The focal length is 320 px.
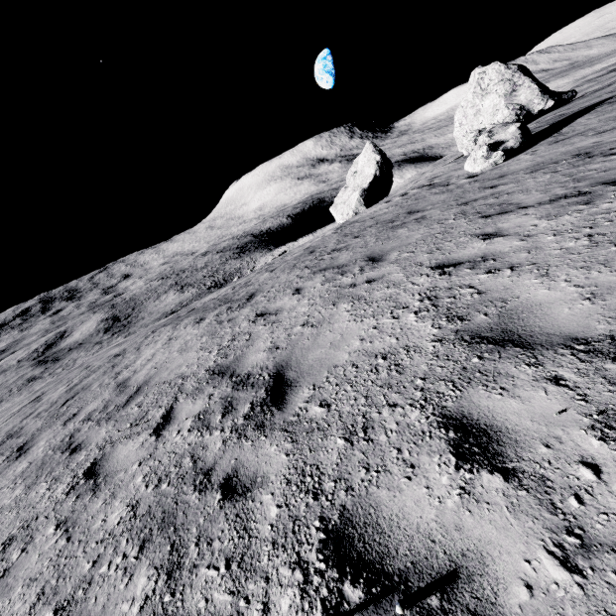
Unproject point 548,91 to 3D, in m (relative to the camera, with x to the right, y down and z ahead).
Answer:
(17.95, -16.17, 23.87)

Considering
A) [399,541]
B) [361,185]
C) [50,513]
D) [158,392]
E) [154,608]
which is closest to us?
[399,541]

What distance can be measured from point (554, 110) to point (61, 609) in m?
35.3

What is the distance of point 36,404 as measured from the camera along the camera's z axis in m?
10.7

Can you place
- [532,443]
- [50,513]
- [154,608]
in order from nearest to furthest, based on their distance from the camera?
[532,443]
[154,608]
[50,513]

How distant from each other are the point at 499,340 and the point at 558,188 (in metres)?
4.64

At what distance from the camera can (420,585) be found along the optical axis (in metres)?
1.57

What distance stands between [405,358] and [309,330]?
6.86 feet

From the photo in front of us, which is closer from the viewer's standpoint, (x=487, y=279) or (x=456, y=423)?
(x=456, y=423)

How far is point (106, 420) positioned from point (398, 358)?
18.2ft

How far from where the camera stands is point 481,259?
4.51 meters

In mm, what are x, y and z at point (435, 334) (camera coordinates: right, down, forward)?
(1373, 289, 3415)

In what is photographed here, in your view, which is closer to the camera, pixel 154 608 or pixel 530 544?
pixel 530 544

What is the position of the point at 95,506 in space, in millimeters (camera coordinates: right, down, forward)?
(-2348, 2195, 3493)

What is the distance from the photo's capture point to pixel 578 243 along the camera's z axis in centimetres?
370

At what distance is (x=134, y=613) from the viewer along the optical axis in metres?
2.14

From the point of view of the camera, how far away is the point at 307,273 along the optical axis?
8.95 meters

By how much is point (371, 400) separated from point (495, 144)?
1177cm

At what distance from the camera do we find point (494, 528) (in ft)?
5.38

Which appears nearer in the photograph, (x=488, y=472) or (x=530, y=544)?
(x=530, y=544)

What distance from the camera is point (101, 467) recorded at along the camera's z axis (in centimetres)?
426

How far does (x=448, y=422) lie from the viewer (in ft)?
7.71

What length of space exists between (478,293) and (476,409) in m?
1.84
